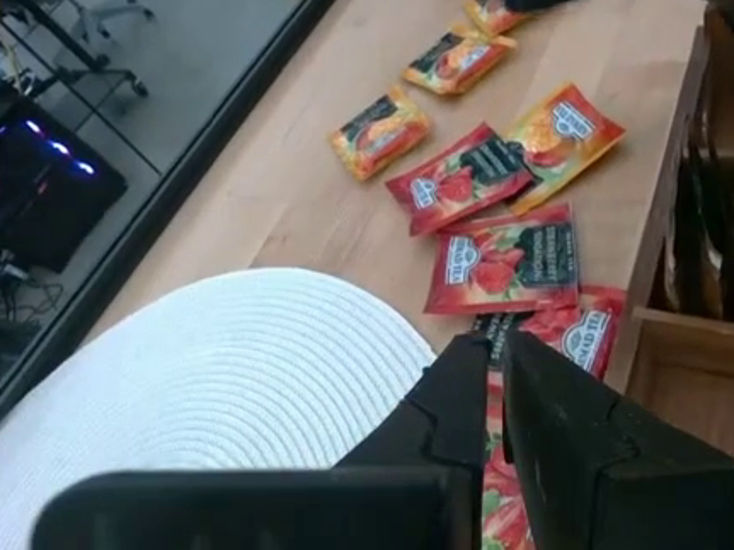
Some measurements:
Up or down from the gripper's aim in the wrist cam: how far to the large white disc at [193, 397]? Should be 13.2 cm down.
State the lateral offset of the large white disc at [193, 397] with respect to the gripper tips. That's 15.0 cm left.
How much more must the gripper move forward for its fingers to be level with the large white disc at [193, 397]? Approx. 17.0 cm.
